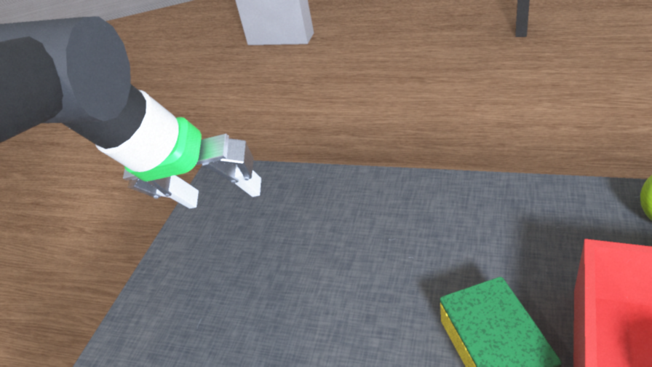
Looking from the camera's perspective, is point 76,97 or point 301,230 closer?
point 76,97

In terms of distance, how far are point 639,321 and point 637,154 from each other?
1.237 metres

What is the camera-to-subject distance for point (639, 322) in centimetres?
51.6

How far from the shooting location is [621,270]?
509 millimetres

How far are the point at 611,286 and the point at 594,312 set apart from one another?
0.092m

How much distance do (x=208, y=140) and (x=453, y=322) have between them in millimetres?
281

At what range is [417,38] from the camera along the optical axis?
2296 millimetres

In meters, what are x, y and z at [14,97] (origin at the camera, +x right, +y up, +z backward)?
(-0.186, 0.051, -0.333)

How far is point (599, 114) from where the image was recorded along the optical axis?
174.1cm

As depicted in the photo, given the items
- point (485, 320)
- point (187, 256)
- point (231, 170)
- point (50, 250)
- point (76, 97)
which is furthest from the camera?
point (50, 250)

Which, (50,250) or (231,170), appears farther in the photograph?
(50,250)

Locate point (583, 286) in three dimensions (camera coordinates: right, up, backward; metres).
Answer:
(0.222, -0.089, -0.484)

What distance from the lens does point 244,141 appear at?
531mm

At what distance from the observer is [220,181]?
2.557 ft

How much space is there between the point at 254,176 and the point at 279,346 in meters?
0.175

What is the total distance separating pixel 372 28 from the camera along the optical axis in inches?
95.43

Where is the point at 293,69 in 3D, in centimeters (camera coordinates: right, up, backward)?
(-13.1, 46.1, -226.8)

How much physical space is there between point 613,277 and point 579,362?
10.3 cm

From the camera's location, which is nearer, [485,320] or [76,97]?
[76,97]

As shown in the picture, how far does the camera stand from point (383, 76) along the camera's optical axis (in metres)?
2.114

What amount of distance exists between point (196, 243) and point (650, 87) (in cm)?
168.1

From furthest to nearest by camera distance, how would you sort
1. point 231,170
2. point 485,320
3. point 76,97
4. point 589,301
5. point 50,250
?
point 50,250
point 231,170
point 485,320
point 589,301
point 76,97

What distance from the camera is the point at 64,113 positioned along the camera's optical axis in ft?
1.320
